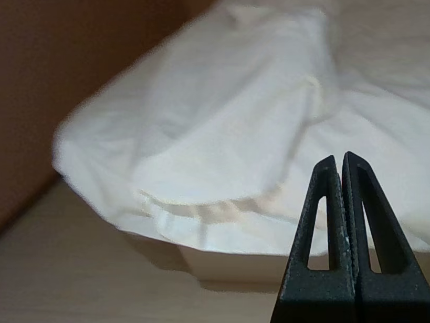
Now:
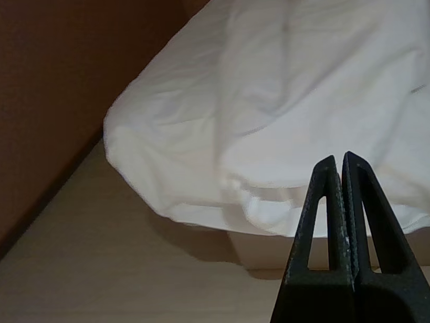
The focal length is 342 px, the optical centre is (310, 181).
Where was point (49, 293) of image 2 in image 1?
[18, 290]
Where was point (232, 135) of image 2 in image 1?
[141, 155]
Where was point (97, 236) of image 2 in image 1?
[71, 239]
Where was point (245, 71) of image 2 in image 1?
[165, 98]
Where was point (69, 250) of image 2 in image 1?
[44, 250]
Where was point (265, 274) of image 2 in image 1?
[214, 286]
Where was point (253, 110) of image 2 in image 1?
[161, 134]
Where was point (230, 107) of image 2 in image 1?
[145, 130]
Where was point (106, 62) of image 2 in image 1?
[106, 76]
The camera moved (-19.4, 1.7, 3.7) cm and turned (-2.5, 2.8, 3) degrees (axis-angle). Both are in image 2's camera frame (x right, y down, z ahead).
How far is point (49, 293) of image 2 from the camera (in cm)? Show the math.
Same point in image 1: (18, 290)
Lens distortion: too large to triangulate
Depth ≈ 105.4 cm
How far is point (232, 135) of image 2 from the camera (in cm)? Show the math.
Same point in image 1: (141, 155)
Lens distortion: small
With the camera's turn undone = (141, 155) rotated by (2.5, -2.8, -3) degrees = (117, 149)
Parallax in x = 117 - 232 = -115 px
Pixels from centre = 117 - 310 = -193 px
Depth = (focal length * move right - pixels from centre * move ahead) / parallax = (342 * (-19.4) - (-193) * 3.7) / (-115) = (-6634.8 - (-714.1)) / (-115) = -5920.7 / (-115) = 51.5 cm
